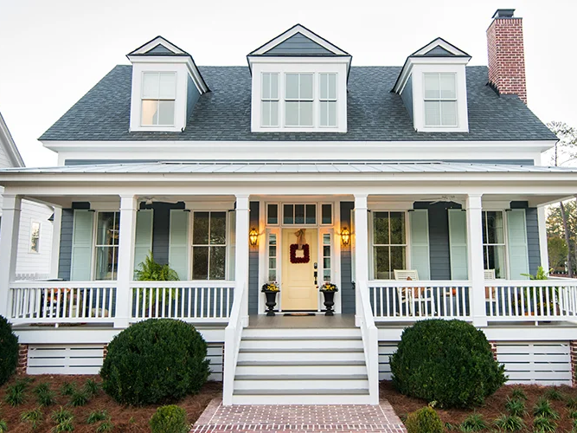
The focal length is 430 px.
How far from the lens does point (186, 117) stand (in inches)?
437

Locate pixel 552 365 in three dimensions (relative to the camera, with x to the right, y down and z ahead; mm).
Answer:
(4778, 2685, 7537)

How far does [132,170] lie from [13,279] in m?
3.01

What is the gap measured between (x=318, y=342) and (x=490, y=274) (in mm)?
4949

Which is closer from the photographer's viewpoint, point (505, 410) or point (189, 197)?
point (505, 410)

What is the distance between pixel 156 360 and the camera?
6.18 meters

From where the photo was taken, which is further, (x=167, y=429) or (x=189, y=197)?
(x=189, y=197)

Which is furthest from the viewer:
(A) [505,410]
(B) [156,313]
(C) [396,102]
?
(C) [396,102]

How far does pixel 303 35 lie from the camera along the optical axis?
11.0 metres

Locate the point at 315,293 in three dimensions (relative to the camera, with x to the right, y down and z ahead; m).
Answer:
(0.66, 1.86, 10.35)

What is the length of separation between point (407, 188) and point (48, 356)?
7353 millimetres

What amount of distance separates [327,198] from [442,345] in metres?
4.82

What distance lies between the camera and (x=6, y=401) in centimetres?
642

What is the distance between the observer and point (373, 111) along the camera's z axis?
1156 centimetres

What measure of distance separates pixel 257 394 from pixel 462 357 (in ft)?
9.99

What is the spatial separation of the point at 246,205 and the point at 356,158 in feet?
12.0

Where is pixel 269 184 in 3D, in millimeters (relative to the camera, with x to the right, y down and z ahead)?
(-355, -598, 8083)

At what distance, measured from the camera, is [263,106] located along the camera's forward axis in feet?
35.9

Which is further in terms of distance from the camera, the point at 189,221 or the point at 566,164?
the point at 566,164

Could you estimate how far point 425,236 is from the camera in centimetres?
1021

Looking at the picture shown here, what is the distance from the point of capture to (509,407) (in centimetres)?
604

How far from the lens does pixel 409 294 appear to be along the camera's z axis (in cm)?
907

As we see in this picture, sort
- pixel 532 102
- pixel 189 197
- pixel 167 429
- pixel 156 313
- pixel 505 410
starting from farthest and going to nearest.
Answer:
pixel 532 102 → pixel 189 197 → pixel 156 313 → pixel 505 410 → pixel 167 429
